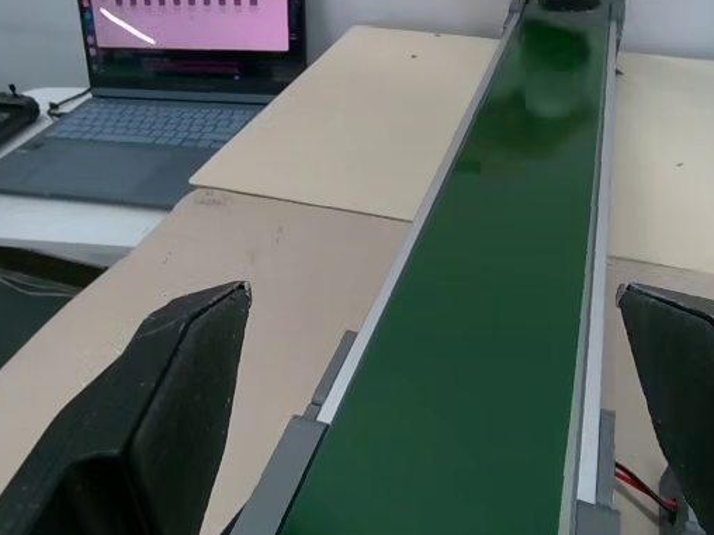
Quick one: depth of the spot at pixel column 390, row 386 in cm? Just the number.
19.9
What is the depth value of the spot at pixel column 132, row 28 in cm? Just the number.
77.7
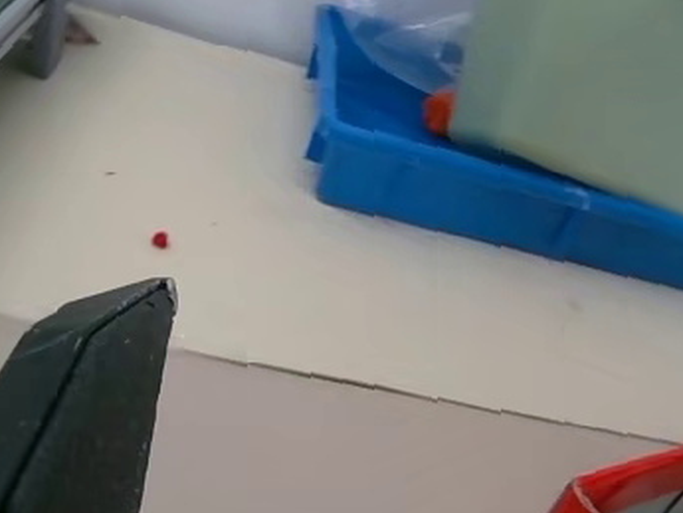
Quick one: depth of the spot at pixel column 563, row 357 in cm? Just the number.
44.9
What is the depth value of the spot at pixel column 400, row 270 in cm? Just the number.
47.5
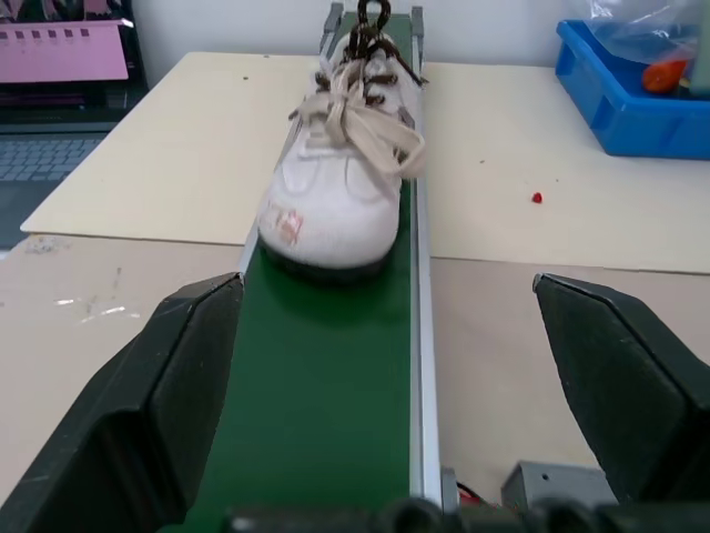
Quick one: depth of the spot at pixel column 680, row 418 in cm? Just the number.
6.0
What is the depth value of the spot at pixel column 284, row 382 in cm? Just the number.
17.0
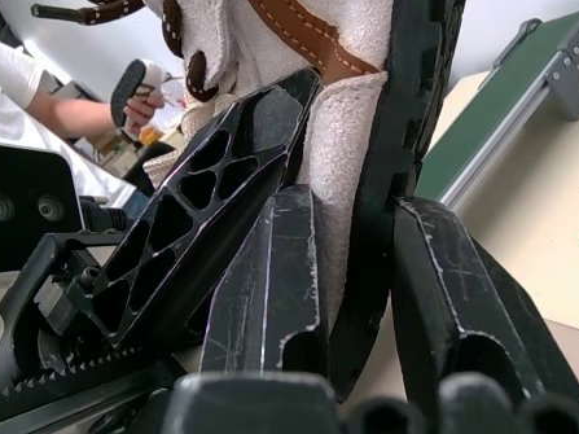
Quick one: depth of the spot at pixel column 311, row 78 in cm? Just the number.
10.6
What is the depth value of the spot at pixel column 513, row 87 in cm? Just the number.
54.4
